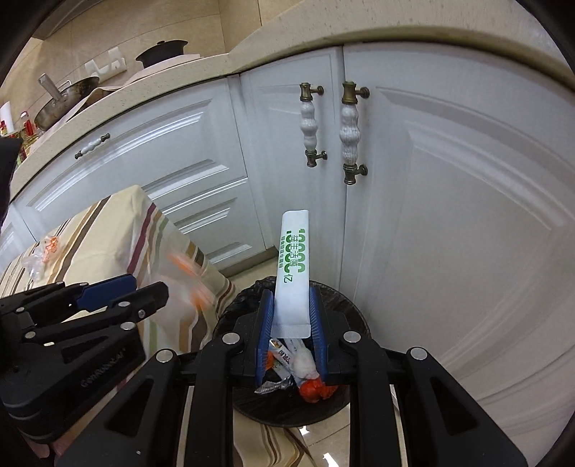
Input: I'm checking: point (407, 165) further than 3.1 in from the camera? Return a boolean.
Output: True
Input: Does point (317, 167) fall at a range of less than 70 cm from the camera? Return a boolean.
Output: True
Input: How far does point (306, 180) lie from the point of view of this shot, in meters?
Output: Around 0.387 m.
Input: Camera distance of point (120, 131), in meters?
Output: Around 0.376 m.
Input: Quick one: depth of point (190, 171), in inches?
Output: Around 21.8 in.
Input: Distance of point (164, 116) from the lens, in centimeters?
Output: Around 42.4 cm.
